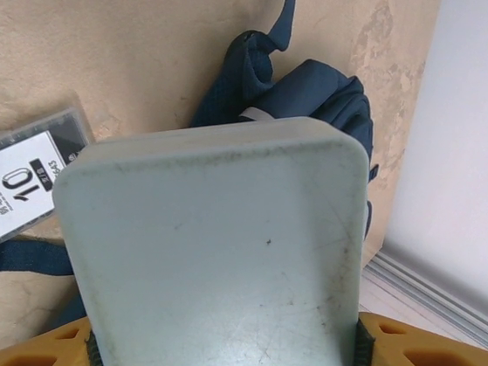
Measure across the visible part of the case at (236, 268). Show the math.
True size: about 6.2 cm
Edge pixels: (73, 268), (360, 268)
Size in the image = 360 - 73 = 287 px
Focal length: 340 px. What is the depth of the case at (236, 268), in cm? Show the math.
Depth = focal length * true size / size in the image = 340 * 6.2 / 287 = 7.3 cm
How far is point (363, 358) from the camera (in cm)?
8.4
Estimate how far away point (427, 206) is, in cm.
75.3
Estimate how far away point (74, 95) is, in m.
0.189
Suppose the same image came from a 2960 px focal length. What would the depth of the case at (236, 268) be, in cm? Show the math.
Depth = focal length * true size / size in the image = 2960 * 6.2 / 287 = 63.9 cm
